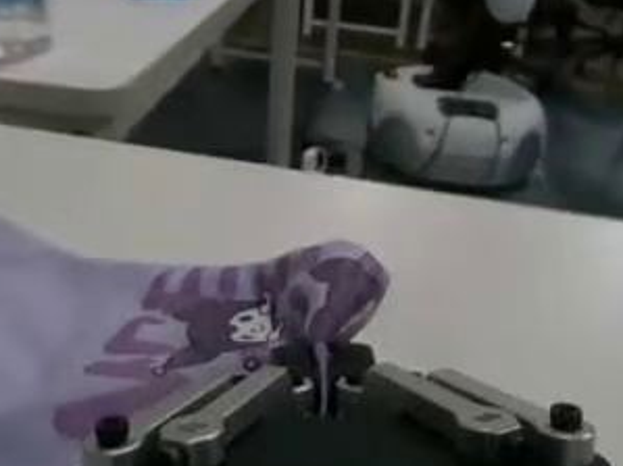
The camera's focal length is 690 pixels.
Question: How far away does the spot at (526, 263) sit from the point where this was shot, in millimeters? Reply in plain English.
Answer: The distance from the camera to the spot at (526, 263) is 374 millimeters.

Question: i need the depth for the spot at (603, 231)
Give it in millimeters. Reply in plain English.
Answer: From the viewpoint of this photo, the spot at (603, 231) is 411 millimeters away.

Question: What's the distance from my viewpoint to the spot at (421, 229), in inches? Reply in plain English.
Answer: In this image, the depth of the spot at (421, 229) is roughly 15.5 inches.

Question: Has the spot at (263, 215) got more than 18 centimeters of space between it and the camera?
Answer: Yep

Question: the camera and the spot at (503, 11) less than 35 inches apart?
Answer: Nope

